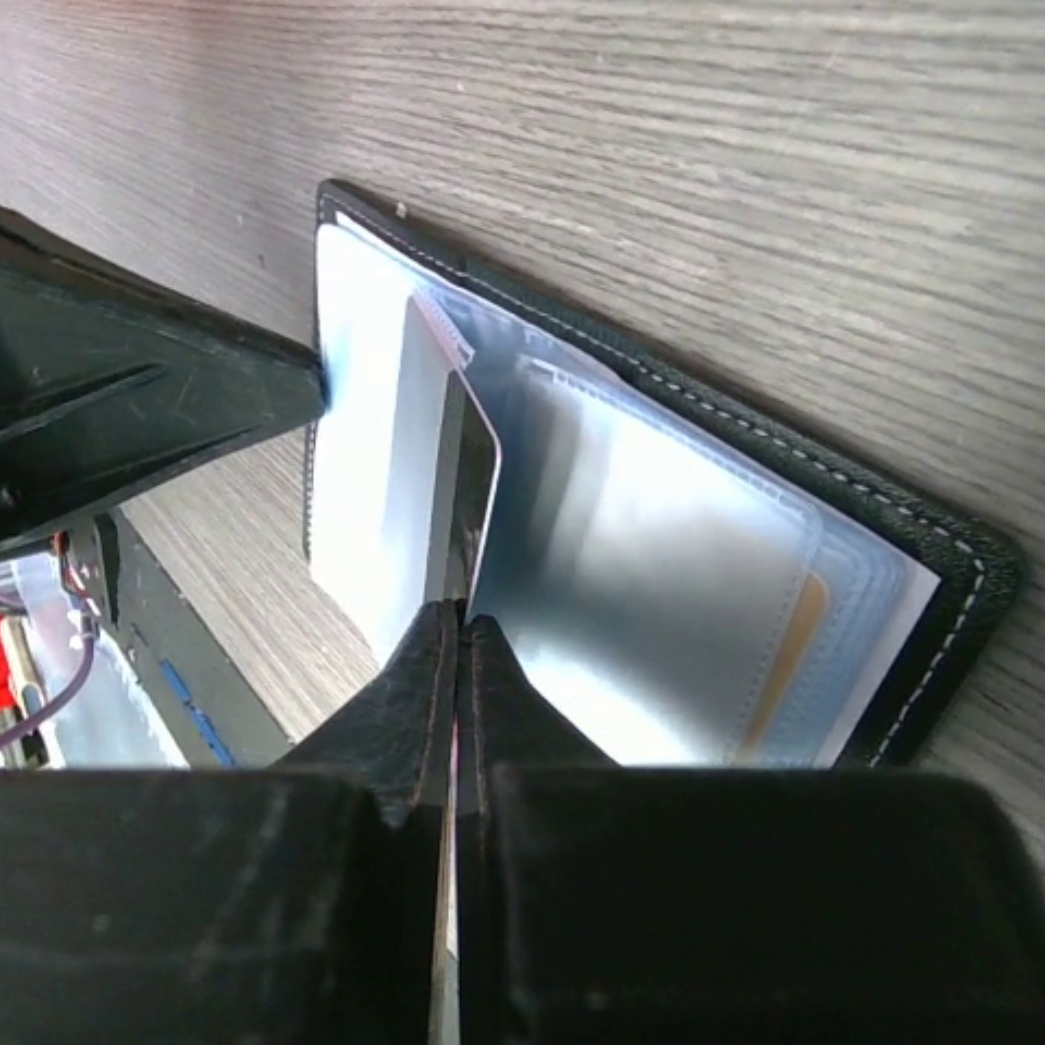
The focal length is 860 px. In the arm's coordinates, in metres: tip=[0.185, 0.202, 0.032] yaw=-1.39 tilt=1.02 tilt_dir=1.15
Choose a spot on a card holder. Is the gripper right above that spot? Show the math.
Card holder: at (815, 643)
Where the gripper would land: (516, 604)
Gap right in the picture ≈ 0.057 m
Gap up in the picture ≈ 0.018 m (as if seen from straight overhead; perspective puts the point's pixel below the landing spot)
Picture right, in the arm's axes = (cos(yaw), sin(yaw)) = (cos(-1.39), sin(-1.39)) = (0.180, -0.984)
Picture up, in the arm's axes = (-sin(yaw), cos(yaw)) = (0.984, 0.180)
Move = gap right × picture right + gap up × picture up = 0.057 × (0.180, -0.984) + 0.018 × (0.984, 0.180) = (0.028, -0.053) m
Target = tip + move = (0.185, 0.202) + (0.028, -0.053) = (0.213, 0.149) m
Distance to move = √(0.028² + (-0.053)²) = 0.060 m
Lined up (within 0.02 m)? 0.060 ≥ 0.02, so no
